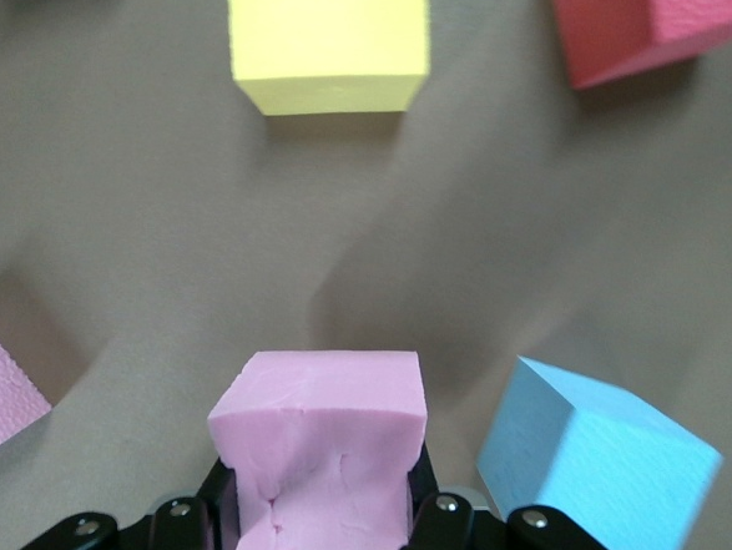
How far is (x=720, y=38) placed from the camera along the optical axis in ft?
0.585

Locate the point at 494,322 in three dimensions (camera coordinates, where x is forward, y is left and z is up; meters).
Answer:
(0.228, -0.060, -0.022)

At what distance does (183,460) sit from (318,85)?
0.185 metres

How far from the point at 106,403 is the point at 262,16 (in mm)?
187

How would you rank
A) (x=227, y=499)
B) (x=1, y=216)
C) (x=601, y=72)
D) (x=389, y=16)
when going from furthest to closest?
1. (x=1, y=216)
2. (x=601, y=72)
3. (x=389, y=16)
4. (x=227, y=499)

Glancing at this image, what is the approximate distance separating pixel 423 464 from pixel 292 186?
0.133 m

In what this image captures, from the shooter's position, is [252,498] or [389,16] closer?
[252,498]

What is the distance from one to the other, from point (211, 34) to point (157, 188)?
2.78 inches

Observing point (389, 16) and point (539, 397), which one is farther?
point (539, 397)

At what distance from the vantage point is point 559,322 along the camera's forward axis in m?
0.229

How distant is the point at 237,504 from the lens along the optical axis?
0.135 meters

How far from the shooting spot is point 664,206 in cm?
22.3

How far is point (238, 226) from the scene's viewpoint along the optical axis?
218 millimetres

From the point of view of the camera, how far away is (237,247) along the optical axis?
0.219m

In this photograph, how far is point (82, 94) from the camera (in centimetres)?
20.8

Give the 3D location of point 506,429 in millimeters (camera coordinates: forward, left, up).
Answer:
(219, -64, -71)

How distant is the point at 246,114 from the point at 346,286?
8.8 centimetres

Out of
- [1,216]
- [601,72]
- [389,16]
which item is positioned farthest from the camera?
[1,216]

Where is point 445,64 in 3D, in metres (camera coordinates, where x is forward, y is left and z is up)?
(0.211, -0.035, 0.091)

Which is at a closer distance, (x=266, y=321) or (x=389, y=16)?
(x=389, y=16)

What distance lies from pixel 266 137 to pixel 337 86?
56 mm

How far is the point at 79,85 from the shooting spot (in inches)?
8.17

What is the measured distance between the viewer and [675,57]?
0.666 feet
